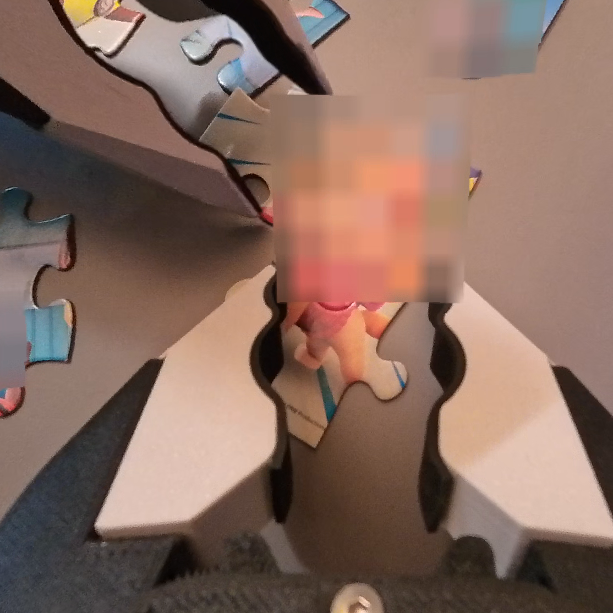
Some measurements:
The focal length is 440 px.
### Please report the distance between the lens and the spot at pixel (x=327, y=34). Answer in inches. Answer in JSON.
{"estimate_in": 7.3}

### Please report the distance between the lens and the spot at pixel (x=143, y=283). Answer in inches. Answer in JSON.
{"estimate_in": 6.7}

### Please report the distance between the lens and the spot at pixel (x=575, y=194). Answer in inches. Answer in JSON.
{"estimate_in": 5.9}

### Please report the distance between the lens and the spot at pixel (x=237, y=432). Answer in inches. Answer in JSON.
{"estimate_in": 3.1}

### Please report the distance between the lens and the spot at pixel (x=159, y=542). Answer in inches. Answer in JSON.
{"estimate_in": 2.5}

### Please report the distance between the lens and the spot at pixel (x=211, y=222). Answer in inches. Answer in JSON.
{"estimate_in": 6.8}

